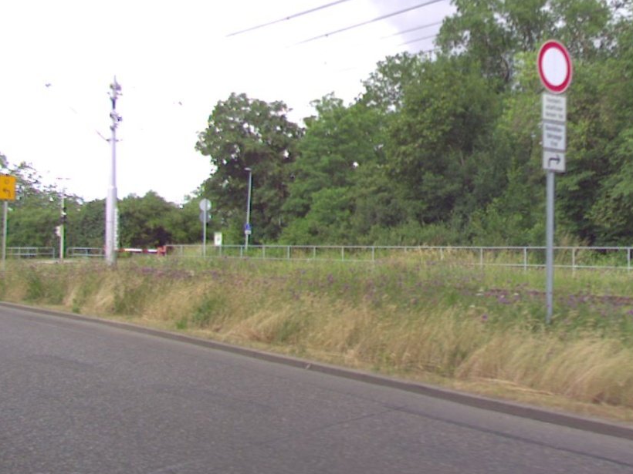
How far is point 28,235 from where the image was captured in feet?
228

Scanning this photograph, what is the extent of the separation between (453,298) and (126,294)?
6670mm

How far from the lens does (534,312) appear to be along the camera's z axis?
8.29 metres

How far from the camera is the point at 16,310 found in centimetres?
1637

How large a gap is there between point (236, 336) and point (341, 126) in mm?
38768

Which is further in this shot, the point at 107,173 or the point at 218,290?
the point at 107,173

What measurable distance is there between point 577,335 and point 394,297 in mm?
2812

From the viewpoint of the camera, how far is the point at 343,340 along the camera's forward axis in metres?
9.08

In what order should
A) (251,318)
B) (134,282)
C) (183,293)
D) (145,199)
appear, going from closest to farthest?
(251,318), (183,293), (134,282), (145,199)

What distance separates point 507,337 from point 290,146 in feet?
144

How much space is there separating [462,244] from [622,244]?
25.9ft

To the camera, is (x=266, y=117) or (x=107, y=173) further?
(x=266, y=117)

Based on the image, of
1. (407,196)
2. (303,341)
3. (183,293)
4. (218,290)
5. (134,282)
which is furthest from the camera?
(407,196)

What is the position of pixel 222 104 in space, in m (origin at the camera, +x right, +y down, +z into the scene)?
(-5.95, -8.44, 51.84)

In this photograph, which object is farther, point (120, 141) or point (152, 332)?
point (120, 141)

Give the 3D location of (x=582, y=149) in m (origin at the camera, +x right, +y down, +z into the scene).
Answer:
(11.47, -3.70, 31.95)

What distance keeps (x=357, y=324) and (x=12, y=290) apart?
12.8 metres

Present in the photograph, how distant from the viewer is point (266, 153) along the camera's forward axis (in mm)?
51902

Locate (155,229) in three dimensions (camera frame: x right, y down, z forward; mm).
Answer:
(-13408, -645, 69005)

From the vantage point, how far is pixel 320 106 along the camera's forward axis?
54.9m

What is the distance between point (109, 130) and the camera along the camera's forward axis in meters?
32.5

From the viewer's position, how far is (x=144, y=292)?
14.0 metres

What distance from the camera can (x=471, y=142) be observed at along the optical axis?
131 ft
